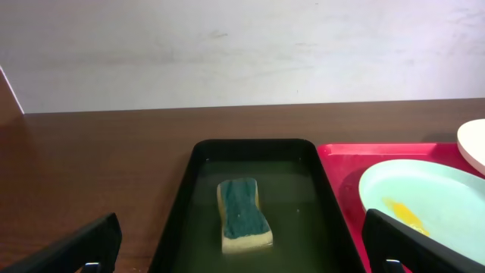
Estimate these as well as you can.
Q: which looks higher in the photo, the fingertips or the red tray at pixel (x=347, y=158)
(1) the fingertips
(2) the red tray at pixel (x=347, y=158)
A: (2) the red tray at pixel (x=347, y=158)
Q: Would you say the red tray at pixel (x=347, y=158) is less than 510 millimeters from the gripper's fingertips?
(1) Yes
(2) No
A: (1) Yes
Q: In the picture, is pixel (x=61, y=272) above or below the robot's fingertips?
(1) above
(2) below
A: (2) below
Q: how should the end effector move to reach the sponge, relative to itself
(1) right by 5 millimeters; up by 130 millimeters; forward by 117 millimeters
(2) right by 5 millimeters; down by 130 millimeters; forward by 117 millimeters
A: (2) right by 5 millimeters; down by 130 millimeters; forward by 117 millimeters
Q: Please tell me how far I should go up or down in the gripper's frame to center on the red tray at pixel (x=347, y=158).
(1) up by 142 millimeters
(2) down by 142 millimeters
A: (2) down by 142 millimeters
